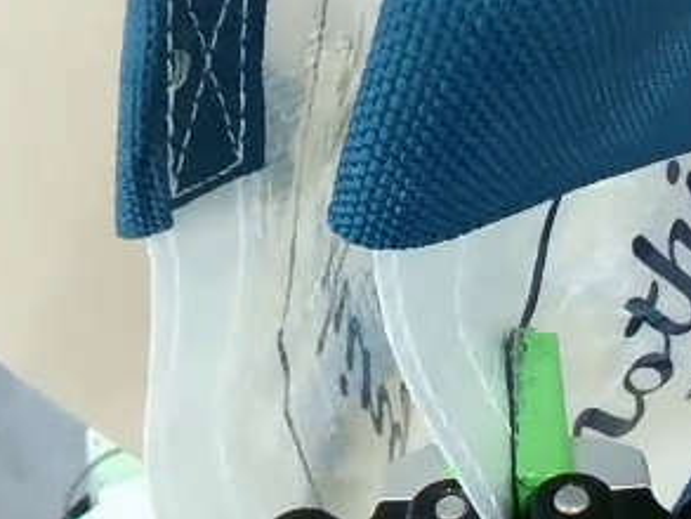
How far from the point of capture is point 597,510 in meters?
0.100

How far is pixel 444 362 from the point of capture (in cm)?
11.7

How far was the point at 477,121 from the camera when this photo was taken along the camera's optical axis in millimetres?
94

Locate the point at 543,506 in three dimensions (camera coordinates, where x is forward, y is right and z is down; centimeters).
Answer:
(10.4, 2.5, 3.1)

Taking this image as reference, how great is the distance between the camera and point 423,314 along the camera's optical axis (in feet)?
0.372

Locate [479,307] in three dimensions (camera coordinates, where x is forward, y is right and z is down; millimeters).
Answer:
(122, 19, 7)

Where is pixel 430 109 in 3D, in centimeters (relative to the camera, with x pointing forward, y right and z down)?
(9.1, 0.9, -1.6)

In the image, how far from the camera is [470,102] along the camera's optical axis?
0.092 m

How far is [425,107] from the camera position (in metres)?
0.090

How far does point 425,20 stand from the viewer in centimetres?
8.7

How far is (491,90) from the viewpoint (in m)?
0.092

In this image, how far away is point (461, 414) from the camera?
0.382 feet
